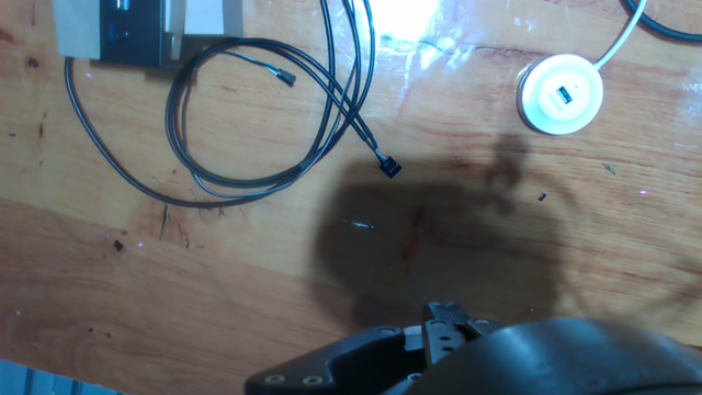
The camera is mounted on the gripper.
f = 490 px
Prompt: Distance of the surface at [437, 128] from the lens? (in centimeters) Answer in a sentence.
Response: Its depth is about 40.6 cm.

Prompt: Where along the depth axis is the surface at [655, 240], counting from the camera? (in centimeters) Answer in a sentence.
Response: It's about 42.0 cm away.

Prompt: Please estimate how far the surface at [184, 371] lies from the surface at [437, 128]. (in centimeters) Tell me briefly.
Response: About 32.5 cm.

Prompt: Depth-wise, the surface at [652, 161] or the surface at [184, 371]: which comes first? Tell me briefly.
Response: Closer: the surface at [652, 161]

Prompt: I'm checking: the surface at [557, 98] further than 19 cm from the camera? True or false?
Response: True.

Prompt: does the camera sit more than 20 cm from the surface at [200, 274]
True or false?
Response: True.

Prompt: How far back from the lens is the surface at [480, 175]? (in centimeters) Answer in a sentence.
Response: That's 41.3 cm.

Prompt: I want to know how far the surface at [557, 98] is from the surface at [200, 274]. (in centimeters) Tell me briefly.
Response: Just about 33.5 cm.

